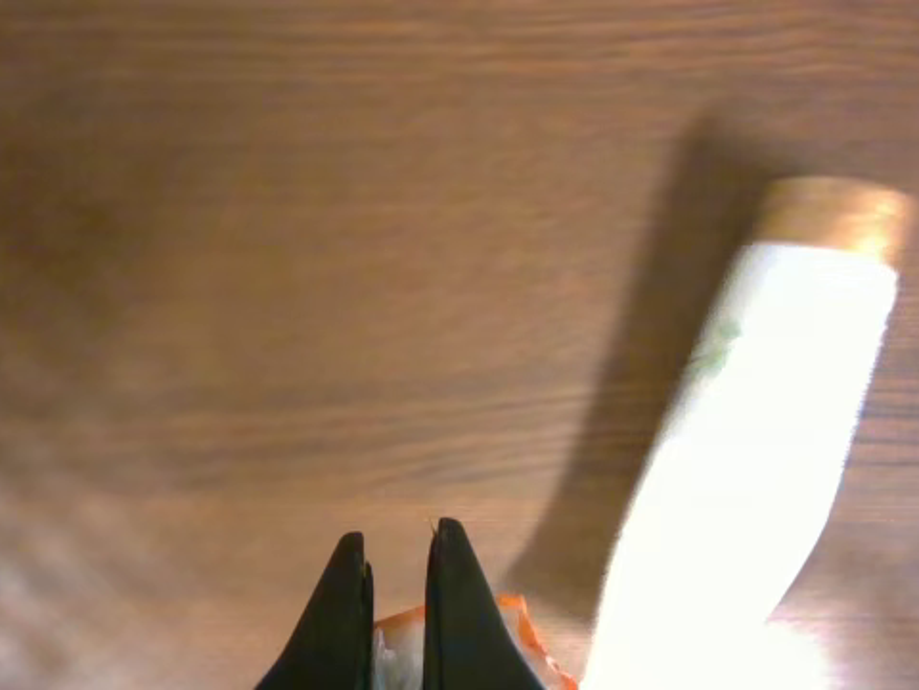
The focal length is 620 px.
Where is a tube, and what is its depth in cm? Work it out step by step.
Location: (739, 480)
Edges: (668, 411), (839, 477)
Size in pixels = sqrt((839 - 668)^2 + (477 - 411)^2) = 183 px
True size ≈ 6.6 cm
Distance from the camera = focal length * true size / size in pixels = 620 * 6.6 / 183 = 22.4 cm
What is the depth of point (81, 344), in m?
0.266
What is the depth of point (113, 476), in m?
0.270
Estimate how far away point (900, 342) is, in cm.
26.4
